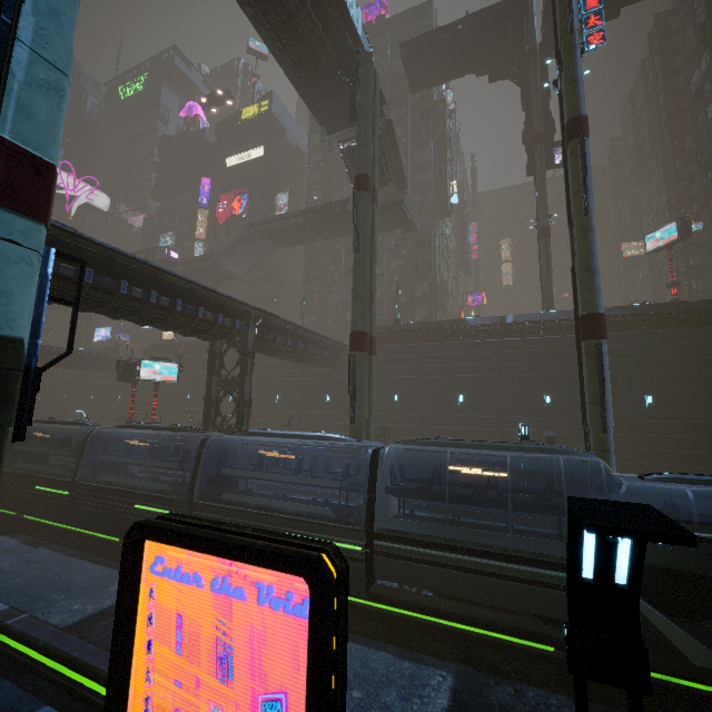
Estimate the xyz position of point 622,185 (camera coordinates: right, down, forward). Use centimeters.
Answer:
(5426, -3478, 7250)

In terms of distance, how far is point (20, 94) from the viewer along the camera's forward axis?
5859mm

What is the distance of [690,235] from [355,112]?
1282 inches

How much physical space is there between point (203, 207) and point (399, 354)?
4769cm

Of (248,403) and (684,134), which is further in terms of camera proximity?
(684,134)

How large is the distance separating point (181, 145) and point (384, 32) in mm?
39156

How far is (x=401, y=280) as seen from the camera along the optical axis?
42.8 meters

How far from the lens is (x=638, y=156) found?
5984 cm

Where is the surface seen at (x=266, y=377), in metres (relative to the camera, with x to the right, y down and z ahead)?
(-9.19, 2.23, 36.53)

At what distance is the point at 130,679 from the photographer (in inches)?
140

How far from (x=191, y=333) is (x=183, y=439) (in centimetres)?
584

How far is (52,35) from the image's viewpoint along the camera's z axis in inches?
249

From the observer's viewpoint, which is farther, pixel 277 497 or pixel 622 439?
pixel 622 439

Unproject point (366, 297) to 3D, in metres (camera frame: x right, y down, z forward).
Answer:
(0.57, -3.15, 19.17)

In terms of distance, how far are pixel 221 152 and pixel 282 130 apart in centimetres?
1118

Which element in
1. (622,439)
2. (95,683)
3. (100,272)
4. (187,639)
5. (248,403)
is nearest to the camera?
(95,683)

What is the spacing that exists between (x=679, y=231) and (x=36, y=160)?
44.4 metres

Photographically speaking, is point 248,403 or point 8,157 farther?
point 248,403

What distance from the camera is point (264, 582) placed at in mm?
14609

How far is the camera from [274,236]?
138 ft

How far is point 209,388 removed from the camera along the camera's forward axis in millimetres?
22109

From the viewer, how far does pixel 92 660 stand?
29.8 feet

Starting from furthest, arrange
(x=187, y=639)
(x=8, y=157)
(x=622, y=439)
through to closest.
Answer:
(x=622, y=439)
(x=187, y=639)
(x=8, y=157)
